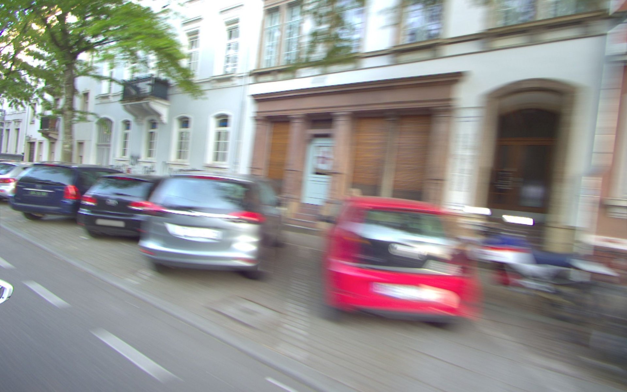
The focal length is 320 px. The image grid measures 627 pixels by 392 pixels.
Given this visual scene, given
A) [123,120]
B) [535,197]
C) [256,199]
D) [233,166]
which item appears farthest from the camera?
[123,120]

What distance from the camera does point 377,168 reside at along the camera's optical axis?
9.98 metres

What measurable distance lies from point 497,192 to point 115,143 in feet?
63.5

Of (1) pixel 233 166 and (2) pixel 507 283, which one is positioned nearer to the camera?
(2) pixel 507 283

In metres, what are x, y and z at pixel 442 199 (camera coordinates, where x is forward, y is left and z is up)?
(8.47, -3.34, 0.13)

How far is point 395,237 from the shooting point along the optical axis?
3713 mm

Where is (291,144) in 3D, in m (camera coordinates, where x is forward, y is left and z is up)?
(11.32, 0.81, 2.02)

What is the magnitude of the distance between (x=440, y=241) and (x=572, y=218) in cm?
542

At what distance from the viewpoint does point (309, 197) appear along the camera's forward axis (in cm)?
1149

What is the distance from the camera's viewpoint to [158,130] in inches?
633

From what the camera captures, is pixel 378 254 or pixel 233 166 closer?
pixel 378 254

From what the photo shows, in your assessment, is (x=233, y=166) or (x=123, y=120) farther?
(x=123, y=120)

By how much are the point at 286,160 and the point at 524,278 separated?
871cm

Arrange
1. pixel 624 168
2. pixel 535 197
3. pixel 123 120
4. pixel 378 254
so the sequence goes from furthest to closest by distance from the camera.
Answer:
1. pixel 123 120
2. pixel 535 197
3. pixel 624 168
4. pixel 378 254

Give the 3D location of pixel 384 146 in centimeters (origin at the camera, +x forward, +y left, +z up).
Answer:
(982, -212, 172)

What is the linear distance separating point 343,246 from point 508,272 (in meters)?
2.88

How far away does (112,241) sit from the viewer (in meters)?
7.10

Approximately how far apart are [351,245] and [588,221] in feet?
20.7

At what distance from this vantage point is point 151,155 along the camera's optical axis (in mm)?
17206

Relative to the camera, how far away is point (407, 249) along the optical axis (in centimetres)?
343

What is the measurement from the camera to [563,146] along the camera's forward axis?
26.3ft

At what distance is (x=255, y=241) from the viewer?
4.66m

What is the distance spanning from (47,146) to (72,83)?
18594 millimetres
